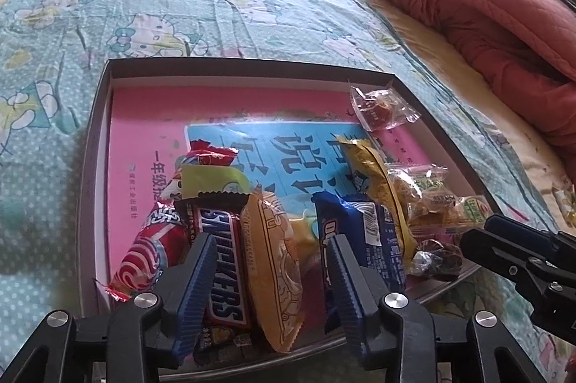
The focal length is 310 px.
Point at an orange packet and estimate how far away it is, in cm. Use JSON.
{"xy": [276, 270], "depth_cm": 12.4}
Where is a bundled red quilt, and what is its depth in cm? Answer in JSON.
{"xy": [505, 30], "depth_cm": 54.3}
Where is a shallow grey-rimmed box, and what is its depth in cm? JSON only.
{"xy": [96, 170], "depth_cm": 16.3}
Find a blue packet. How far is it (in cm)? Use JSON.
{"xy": [367, 230], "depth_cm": 14.9}
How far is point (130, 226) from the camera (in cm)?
15.9
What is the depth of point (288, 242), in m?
0.13
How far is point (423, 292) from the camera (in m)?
0.18
